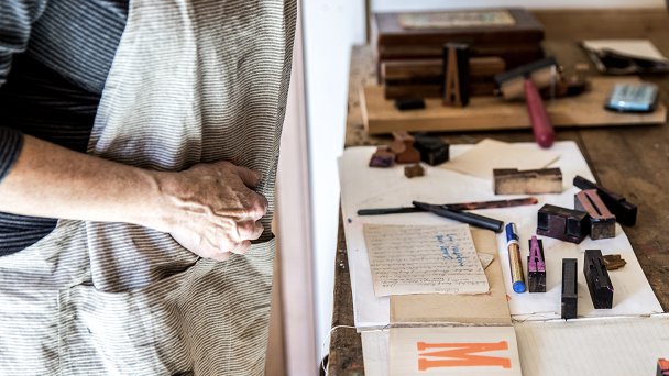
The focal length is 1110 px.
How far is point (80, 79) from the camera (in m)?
1.056
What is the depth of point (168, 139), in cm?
108.9
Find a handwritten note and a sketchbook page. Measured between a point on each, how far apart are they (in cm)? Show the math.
Handwritten note: at (424, 260), depth ≈ 123.1 cm
Sketchbook page: at (473, 190), depth ≈ 139.8 cm
Gap in the image plane ≈ 10.3 cm
Depth gap = 139.8 − 123.1 = 16.7 cm
Total distance = √(gap in the image plane² + depth gap²) = √(10.3² + 16.7²) = 19.6 cm
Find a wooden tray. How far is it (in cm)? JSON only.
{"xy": [497, 112], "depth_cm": 157.9}
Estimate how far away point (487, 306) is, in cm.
115.5
